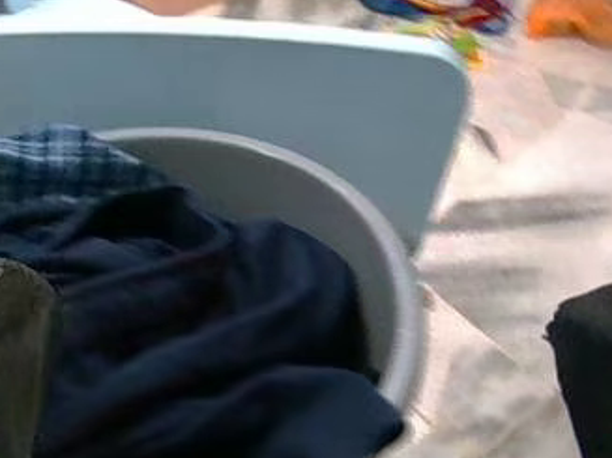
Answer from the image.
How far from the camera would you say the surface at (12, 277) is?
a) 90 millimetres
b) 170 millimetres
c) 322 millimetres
a) 90 millimetres
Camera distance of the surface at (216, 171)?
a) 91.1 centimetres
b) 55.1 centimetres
b) 55.1 centimetres
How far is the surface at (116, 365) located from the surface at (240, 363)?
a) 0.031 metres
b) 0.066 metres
b) 0.066 metres
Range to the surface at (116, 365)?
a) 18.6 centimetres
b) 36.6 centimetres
b) 36.6 centimetres
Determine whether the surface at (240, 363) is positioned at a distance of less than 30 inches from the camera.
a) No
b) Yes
b) Yes
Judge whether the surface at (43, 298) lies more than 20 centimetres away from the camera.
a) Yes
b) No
b) No
